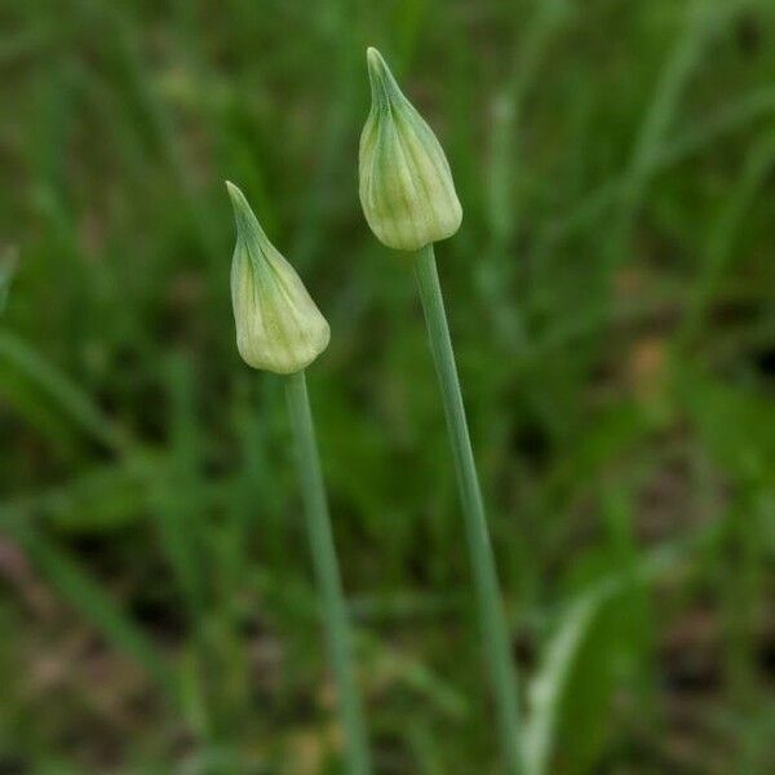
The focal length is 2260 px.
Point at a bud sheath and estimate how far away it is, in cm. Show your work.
Position in the image: (403, 169)
Endpoints: (372, 48), (421, 247)
Apparent size = √((421 - 372)² + (247 - 48)²) = 205 px
Physical size ≈ 2.4 cm
Depth = focal length × physical size / apparent size = 2260 × 2.4 / 205 = 26.5 cm
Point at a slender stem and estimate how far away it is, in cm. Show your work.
Position in the image: (473, 513)
Endpoints: (426, 246), (516, 773)
Apparent size = √((516 - 426)² + (773 - 246)²) = 535 px
Physical size ≈ 6.8 cm
Depth = focal length × physical size / apparent size = 2260 × 6.8 / 535 = 28.7 cm
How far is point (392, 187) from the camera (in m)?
0.266
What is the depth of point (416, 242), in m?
0.264
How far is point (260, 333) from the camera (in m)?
0.272
